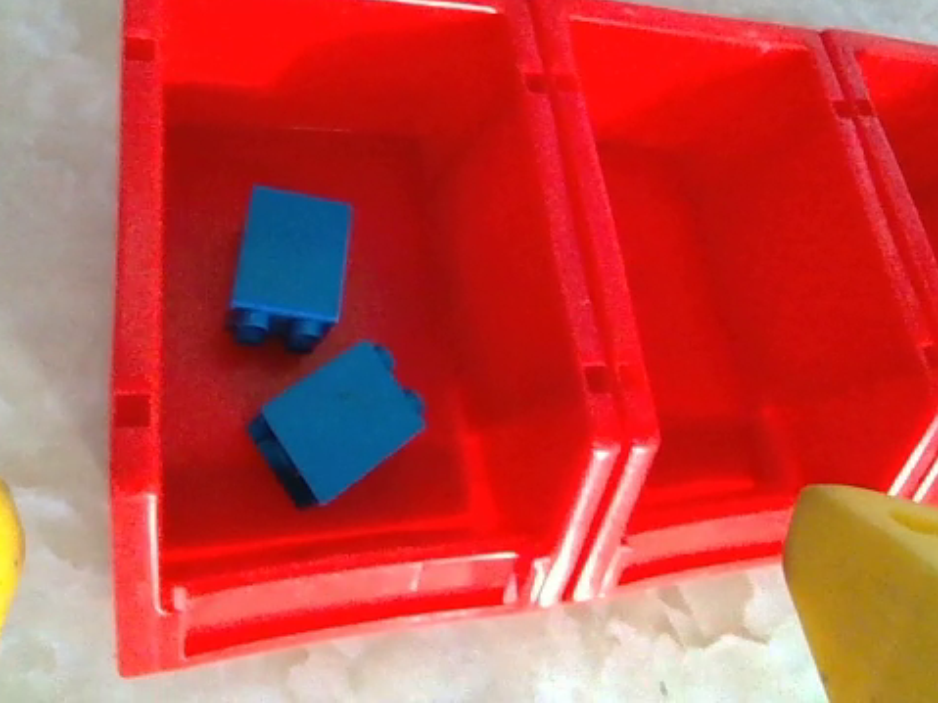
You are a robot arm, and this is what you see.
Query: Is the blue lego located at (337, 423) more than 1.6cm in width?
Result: Yes.
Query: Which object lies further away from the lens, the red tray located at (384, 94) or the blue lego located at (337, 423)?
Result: The red tray.
